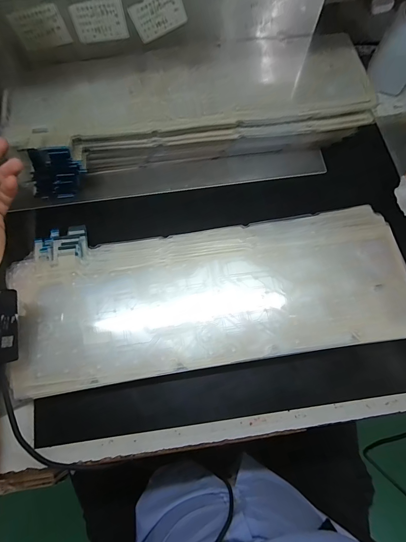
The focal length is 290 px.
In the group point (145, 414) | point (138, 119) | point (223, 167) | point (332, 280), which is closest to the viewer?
point (145, 414)

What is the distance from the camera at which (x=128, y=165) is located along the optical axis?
0.399 m

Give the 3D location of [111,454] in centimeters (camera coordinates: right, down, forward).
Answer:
(-9.5, 19.2, 27.9)

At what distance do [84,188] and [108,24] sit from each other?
0.617 feet

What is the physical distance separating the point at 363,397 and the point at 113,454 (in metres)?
0.270

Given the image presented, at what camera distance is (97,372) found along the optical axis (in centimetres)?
28.6

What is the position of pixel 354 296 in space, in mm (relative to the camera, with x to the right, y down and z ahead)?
(163, 29, 315)

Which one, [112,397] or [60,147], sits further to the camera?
[60,147]

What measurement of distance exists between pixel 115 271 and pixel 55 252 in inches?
2.93

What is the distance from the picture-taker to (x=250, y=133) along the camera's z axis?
1.222 ft

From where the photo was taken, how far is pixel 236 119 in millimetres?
361

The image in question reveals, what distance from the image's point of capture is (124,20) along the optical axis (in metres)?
0.367

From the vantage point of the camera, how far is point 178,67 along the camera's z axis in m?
0.389

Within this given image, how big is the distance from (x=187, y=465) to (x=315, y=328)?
12.90 inches

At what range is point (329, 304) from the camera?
313 millimetres

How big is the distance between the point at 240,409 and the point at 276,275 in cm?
14.9

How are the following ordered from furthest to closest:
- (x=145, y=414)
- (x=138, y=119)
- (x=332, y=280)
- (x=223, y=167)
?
(x=223, y=167) > (x=138, y=119) > (x=332, y=280) > (x=145, y=414)

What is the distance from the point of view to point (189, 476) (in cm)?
42.7

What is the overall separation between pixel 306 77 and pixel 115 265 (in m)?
0.330

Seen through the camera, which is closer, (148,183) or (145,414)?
(145,414)

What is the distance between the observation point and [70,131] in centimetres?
34.6

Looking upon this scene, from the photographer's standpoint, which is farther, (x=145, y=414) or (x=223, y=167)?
(x=223, y=167)

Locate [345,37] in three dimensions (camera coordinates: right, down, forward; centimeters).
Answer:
(18.6, -30.0, 41.3)
